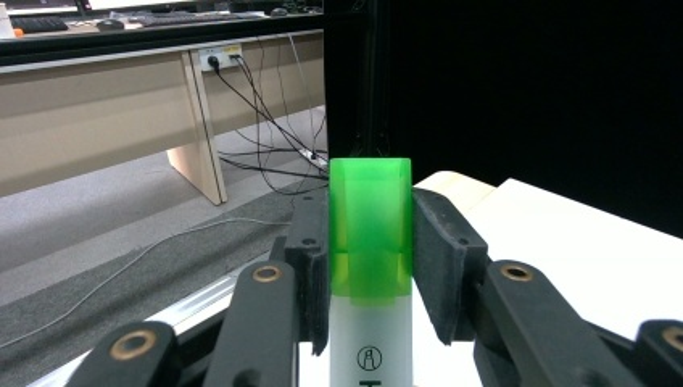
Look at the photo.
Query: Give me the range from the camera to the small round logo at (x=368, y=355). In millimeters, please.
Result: approx. 92 millimeters
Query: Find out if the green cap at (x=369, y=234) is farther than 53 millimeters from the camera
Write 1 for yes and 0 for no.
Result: 1
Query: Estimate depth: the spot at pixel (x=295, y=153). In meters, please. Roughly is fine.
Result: approx. 2.15 meters
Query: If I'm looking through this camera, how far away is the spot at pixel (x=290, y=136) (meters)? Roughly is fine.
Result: approx. 2.05 meters
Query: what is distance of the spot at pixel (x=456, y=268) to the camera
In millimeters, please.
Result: approx. 73 millimeters
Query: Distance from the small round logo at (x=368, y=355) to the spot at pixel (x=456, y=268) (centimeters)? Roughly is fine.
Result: approx. 4 centimeters
